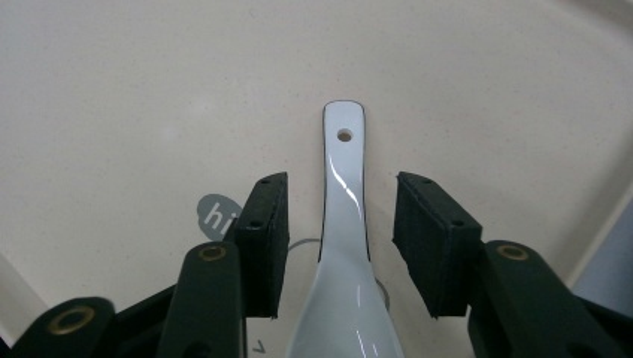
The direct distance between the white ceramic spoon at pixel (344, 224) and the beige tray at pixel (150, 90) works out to 11.2 centimeters.
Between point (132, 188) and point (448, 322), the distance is 13.9 centimeters.
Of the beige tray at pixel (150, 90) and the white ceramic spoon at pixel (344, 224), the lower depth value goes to the white ceramic spoon.
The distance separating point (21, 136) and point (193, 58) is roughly 8.9 centimeters.
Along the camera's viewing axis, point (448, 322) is 11.7 centimeters out.
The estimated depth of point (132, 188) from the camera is 14.1 centimeters.
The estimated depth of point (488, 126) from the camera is 13.4 centimeters.
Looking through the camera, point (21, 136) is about 15.2 centimeters away.
